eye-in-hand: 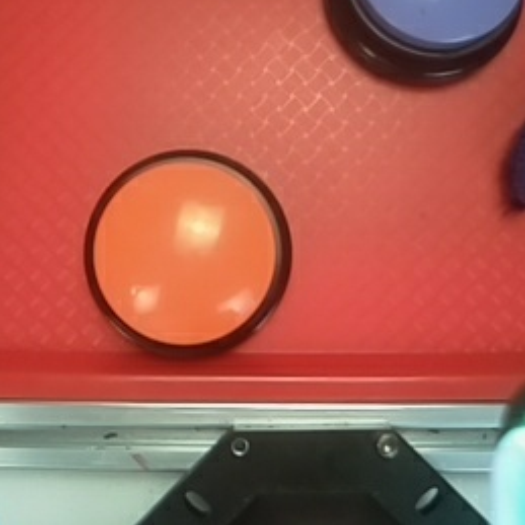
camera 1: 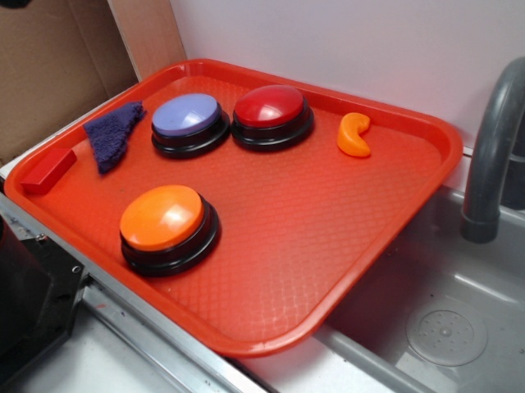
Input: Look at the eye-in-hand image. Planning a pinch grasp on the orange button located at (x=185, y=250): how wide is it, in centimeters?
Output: roughly 7.8 centimetres
